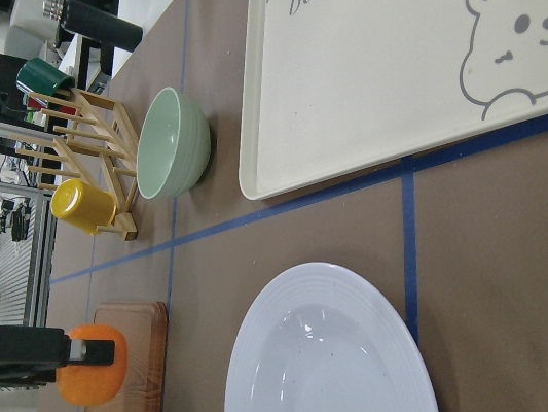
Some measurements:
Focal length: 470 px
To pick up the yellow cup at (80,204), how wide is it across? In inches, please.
2.6

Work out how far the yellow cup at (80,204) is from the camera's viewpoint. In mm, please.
719

